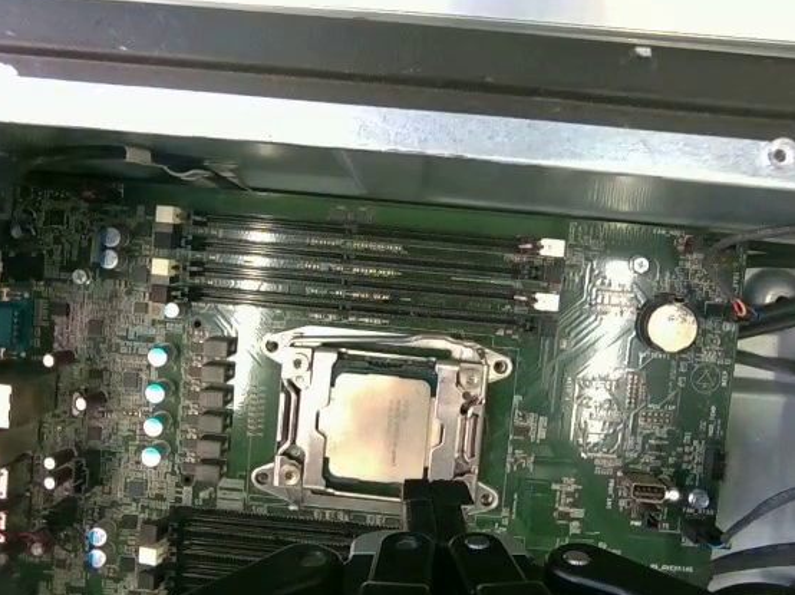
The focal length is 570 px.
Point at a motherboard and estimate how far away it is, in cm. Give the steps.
Position in the image: (263, 359)
Edge pixels: (52, 400), (729, 400)
Size in pixels = 729 − 52 = 677 px
Physical size ≈ 28.6 cm
Depth = focal length × physical size / size in pixels = 570 × 28.6 / 677 = 24.1 cm
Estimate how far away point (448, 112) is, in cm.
8.3
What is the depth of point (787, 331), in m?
0.251
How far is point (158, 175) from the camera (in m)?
0.227
